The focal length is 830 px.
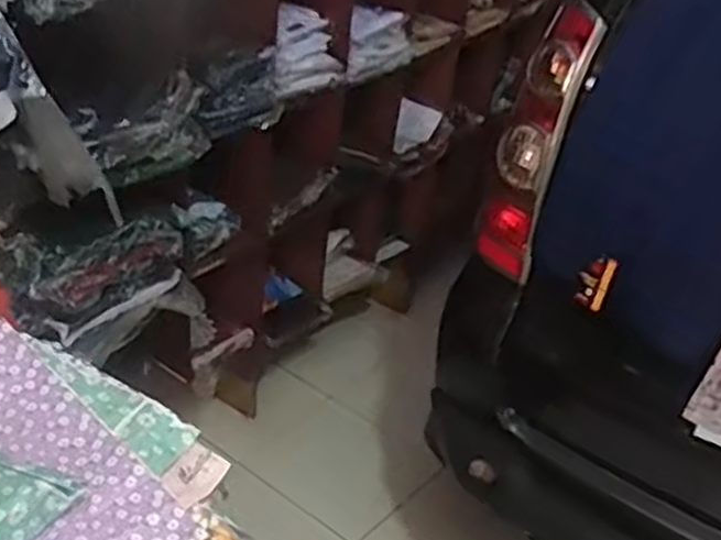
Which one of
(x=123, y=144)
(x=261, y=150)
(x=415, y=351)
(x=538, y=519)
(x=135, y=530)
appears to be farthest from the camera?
(x=415, y=351)

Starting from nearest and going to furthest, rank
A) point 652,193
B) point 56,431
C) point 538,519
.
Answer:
point 56,431
point 652,193
point 538,519

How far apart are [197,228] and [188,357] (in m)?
0.294

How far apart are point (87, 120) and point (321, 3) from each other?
2.218 ft

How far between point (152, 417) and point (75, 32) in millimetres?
820

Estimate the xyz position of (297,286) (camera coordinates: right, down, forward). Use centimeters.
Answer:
(-16.7, 4.6, 213.1)

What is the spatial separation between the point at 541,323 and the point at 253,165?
715 mm

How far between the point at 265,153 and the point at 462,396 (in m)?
0.669

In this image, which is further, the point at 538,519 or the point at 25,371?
the point at 538,519

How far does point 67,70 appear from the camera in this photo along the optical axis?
4.239 ft

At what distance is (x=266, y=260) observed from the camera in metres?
1.952

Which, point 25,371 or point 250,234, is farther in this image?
point 250,234

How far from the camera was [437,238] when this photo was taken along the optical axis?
2.668 m

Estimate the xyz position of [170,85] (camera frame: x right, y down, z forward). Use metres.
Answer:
(-0.343, -0.325, 1.480)

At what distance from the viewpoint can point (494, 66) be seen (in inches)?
103.35

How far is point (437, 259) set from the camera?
8.839ft

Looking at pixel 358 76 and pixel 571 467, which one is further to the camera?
pixel 358 76

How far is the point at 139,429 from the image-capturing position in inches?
26.16

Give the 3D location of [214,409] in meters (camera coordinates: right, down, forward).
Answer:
(-0.379, 0.360, 2.073)

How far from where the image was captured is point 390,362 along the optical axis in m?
2.534

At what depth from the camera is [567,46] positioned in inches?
52.44

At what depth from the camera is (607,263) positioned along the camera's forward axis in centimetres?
131.1

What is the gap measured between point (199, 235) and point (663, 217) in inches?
37.15
